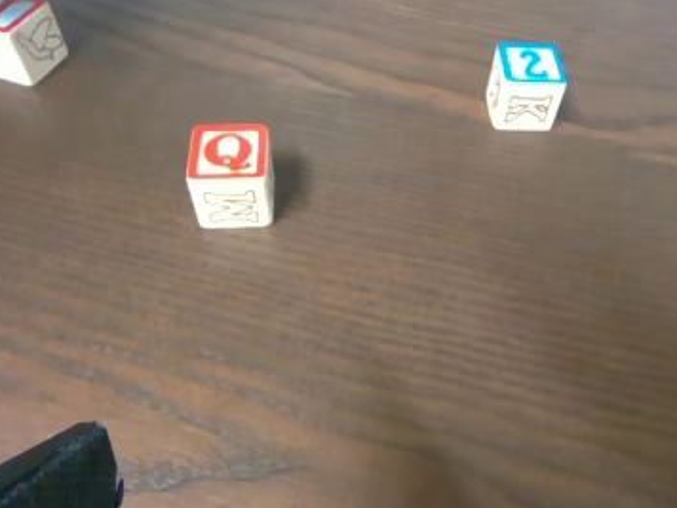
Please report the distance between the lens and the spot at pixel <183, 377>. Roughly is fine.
23 cm

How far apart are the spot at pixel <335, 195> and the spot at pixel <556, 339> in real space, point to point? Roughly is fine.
11 cm

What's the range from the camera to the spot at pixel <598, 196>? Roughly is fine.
27 cm

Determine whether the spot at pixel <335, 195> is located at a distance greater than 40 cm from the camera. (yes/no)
no

